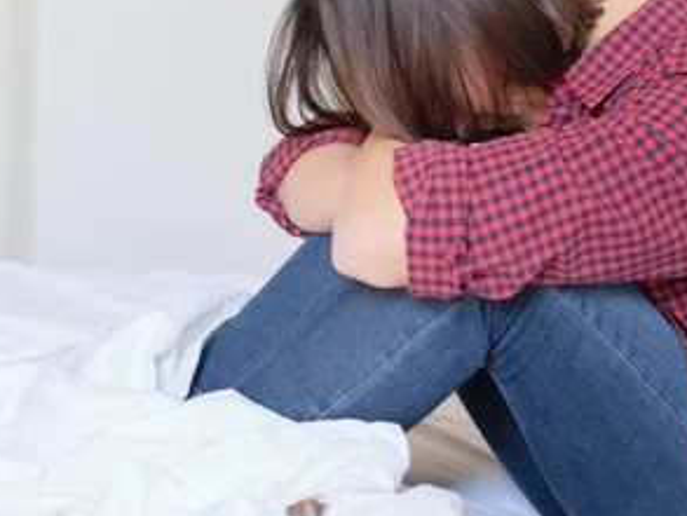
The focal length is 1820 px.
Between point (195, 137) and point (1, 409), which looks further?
point (195, 137)

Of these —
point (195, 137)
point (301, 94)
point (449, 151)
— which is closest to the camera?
point (449, 151)

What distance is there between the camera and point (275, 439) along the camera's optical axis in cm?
138

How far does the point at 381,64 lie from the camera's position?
1371 millimetres

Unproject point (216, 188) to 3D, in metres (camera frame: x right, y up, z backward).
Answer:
(-0.26, 0.14, -3.72)

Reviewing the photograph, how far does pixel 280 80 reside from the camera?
153 centimetres

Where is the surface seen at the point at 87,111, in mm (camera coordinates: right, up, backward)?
(-504, 290, -3641)

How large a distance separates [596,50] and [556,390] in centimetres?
26

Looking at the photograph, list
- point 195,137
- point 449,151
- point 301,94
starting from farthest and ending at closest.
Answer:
1. point 195,137
2. point 301,94
3. point 449,151

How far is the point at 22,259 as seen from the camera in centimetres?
373

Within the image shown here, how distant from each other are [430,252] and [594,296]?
0.15 m

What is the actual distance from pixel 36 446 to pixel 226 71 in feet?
7.46

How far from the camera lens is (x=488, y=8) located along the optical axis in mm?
1339

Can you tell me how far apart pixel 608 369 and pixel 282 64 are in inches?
15.3

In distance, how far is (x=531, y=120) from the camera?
1450mm

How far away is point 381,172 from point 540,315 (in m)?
0.16

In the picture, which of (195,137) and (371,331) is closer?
(371,331)

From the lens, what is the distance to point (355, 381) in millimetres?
1409

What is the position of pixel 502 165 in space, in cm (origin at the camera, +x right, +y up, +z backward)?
(11, 7, -129)

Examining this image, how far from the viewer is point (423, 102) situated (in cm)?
138

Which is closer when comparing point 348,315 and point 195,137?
point 348,315

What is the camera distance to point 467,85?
4.52 feet

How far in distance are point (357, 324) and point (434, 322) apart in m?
0.07
